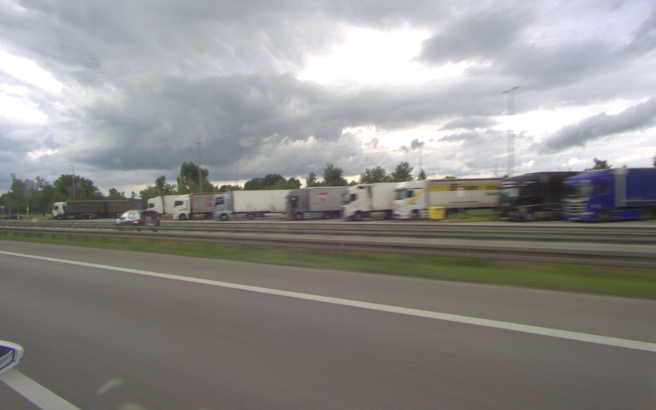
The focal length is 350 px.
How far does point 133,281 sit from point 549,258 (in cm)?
894

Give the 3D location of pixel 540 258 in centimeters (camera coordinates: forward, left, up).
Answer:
(718, -443, -107)

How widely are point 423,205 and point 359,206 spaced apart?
6840mm

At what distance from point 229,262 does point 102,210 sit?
82679 millimetres

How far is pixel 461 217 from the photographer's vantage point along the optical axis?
32477mm

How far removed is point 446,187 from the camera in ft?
115

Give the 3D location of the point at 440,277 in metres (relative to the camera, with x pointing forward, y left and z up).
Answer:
(7.83, -2.55, -1.57)

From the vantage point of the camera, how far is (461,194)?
109 feet

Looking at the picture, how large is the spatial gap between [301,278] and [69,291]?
15.1 ft

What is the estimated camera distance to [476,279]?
24.3 feet

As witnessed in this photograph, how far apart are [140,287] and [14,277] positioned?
3908mm

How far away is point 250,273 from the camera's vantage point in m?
8.68

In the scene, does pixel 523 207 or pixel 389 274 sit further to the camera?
pixel 523 207

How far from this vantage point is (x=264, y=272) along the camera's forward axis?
8.78m

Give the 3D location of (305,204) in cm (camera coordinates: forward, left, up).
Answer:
(4341, 284, 11)

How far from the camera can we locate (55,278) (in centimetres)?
819

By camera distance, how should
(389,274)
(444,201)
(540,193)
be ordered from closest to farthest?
(389,274) → (540,193) → (444,201)

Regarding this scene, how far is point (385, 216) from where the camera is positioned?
3824cm

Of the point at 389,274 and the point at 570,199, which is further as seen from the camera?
the point at 570,199

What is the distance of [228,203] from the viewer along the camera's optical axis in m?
48.6

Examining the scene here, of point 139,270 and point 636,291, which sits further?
point 139,270

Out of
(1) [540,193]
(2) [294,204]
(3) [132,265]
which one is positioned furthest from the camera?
(2) [294,204]

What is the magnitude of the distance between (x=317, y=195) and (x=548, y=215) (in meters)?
24.7
